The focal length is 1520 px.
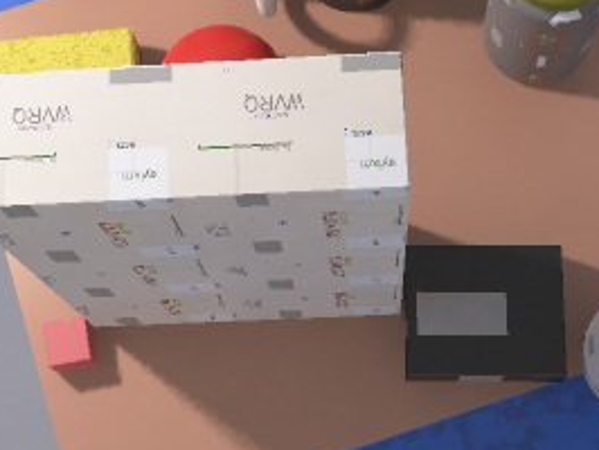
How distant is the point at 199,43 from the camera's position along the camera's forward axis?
857mm

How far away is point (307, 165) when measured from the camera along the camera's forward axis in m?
0.595

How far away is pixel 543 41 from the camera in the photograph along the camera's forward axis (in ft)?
2.717

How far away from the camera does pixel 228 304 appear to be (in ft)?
2.734

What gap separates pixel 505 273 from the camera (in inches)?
33.83

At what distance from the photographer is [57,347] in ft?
2.838

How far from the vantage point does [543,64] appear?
0.864 meters

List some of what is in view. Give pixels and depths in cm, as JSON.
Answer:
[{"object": "box", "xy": [485, 313], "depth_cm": 85.5}, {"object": "block", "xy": [70, 345], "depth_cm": 86.5}]

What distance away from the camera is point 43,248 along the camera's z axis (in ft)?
2.213
